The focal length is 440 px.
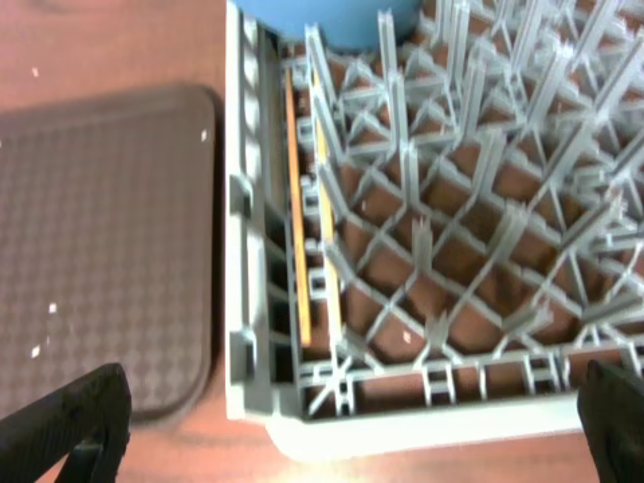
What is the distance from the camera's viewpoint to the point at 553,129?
323 millimetres

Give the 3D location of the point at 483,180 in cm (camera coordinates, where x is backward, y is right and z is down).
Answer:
(-29.9, 11.5, -4.3)

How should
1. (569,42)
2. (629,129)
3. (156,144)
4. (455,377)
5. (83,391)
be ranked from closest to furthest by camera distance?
(83,391), (455,377), (629,129), (569,42), (156,144)

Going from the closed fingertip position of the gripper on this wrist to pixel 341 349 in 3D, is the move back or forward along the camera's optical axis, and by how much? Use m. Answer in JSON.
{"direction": "forward", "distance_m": 0.206}

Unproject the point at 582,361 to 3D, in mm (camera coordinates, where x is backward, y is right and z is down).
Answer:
(-271, 172, 79)

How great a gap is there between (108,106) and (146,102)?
0.133ft

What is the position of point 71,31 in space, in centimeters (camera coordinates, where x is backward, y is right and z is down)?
(-49.0, -26.9, -22.7)

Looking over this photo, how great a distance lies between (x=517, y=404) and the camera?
25.6 cm

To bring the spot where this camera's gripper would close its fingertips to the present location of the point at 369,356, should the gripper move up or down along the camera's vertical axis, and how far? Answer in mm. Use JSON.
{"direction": "down", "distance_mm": 44}

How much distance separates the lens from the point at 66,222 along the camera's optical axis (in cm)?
40.5

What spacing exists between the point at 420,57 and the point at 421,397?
0.27 meters

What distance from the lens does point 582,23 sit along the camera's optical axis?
0.35m

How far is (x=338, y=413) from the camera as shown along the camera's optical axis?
11.45 inches

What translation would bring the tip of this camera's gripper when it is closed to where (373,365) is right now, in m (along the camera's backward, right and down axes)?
(-0.201, 0.028, 0.050)

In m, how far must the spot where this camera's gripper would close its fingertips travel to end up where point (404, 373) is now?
0.21

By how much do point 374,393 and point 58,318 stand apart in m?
0.27

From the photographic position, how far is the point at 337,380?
29.7 centimetres

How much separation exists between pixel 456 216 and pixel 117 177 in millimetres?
302

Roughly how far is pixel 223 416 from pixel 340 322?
109 mm

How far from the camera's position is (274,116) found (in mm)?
361

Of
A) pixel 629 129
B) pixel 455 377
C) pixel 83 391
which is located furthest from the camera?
pixel 629 129

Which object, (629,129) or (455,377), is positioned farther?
(629,129)

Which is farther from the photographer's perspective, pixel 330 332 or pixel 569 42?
pixel 569 42

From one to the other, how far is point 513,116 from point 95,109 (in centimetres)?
38.9

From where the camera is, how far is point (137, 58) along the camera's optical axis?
45.8cm

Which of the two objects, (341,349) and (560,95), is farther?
(560,95)

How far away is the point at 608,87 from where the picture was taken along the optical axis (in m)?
0.30
